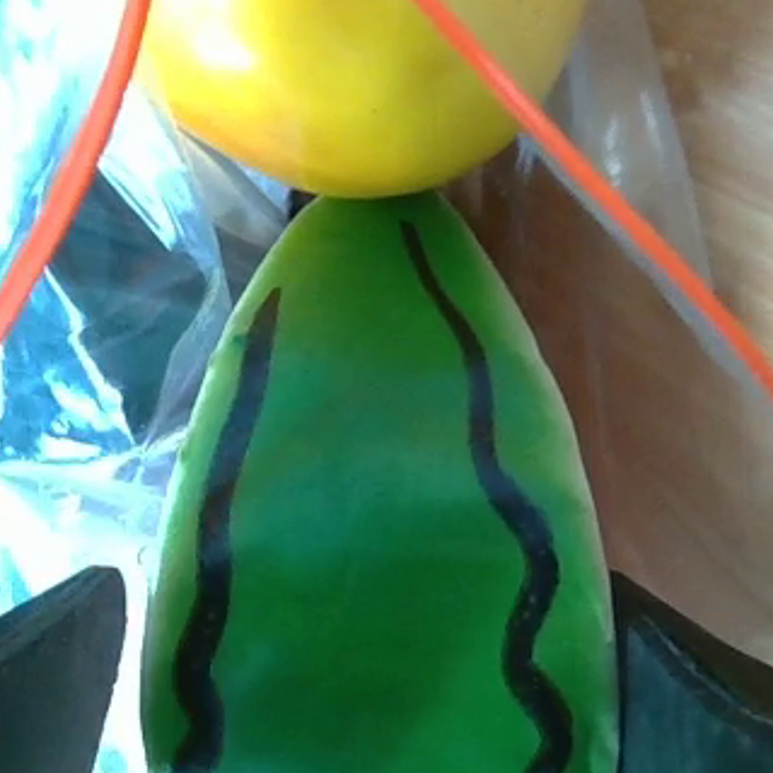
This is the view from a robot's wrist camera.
> Find the left/right offset of the bag near (x=100, y=312) relative to the tips of the gripper. Report lengths in cm. Round it.
4 to the left
